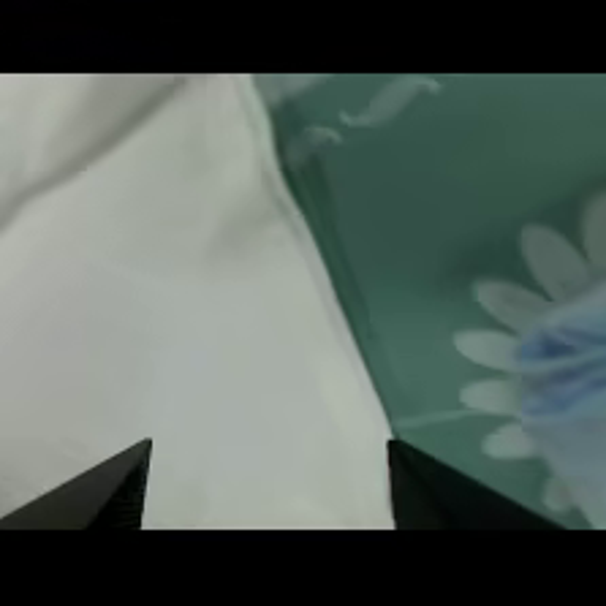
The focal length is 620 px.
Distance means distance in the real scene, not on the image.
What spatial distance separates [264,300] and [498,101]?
11.7cm

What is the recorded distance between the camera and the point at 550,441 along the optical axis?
0.713 ft

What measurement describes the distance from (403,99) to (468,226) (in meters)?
0.045

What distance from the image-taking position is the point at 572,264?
194 millimetres

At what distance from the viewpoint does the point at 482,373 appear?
0.729 ft

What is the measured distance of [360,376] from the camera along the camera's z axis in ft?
0.818

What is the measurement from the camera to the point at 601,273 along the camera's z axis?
0.191 meters

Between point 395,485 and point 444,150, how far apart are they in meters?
0.105

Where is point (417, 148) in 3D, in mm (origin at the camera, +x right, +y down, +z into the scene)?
(36, -50, 206)

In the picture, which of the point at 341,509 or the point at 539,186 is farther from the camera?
the point at 341,509

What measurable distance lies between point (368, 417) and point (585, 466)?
80 mm

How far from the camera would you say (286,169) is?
0.234 metres

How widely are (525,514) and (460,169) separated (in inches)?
4.25

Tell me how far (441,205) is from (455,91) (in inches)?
1.37

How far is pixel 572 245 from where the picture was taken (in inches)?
7.58

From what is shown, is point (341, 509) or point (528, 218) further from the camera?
point (341, 509)

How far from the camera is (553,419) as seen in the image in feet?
0.703

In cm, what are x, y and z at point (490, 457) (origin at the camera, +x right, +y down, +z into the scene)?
(6.9, 5.7, 23.2)

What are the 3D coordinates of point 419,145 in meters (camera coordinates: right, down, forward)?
(0.037, -0.050, 0.205)

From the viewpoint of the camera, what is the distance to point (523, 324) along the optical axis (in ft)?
0.684
